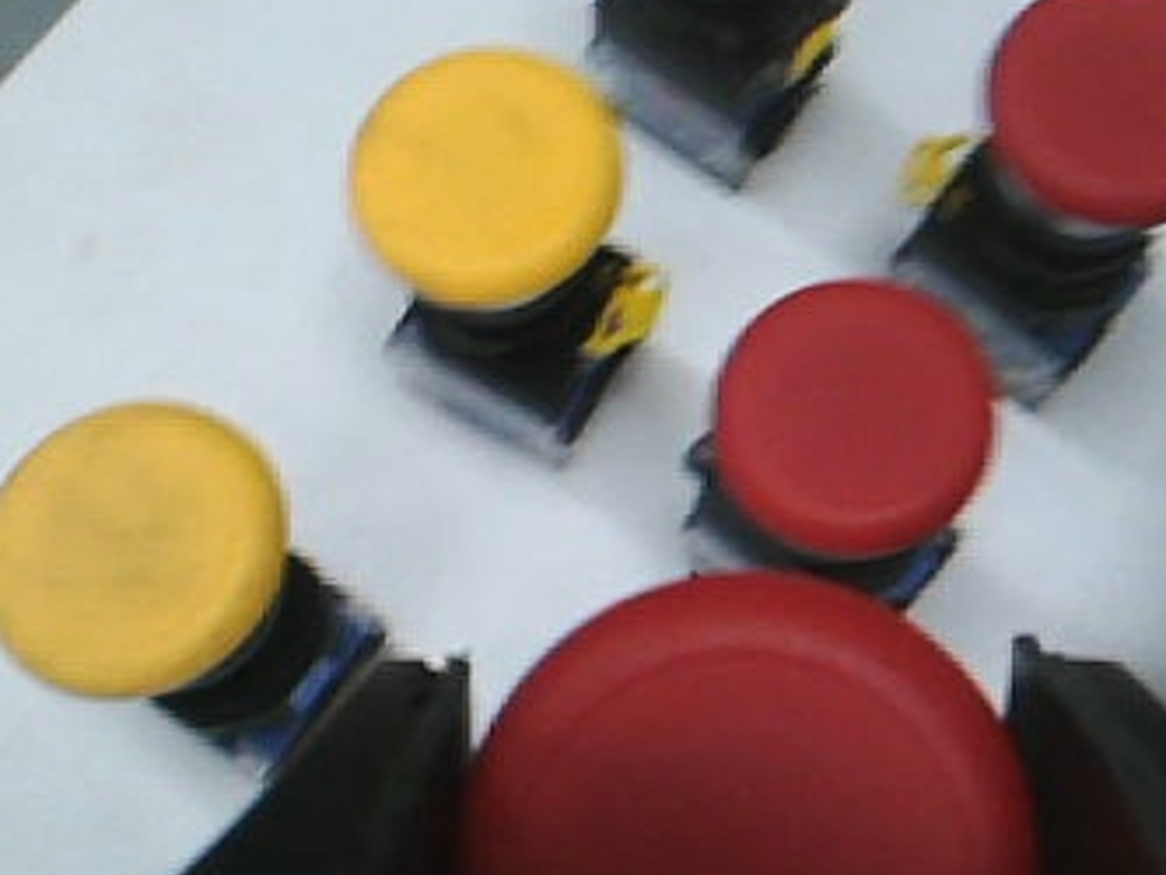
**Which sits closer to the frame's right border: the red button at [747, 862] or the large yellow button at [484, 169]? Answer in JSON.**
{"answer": "the red button"}

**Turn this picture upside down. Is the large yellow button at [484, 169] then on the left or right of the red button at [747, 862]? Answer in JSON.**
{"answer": "right"}

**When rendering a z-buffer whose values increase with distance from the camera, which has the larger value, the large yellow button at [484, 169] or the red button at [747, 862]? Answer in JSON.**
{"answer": "the large yellow button"}

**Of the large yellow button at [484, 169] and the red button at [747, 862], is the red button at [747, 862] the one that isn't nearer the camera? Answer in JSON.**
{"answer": "no"}

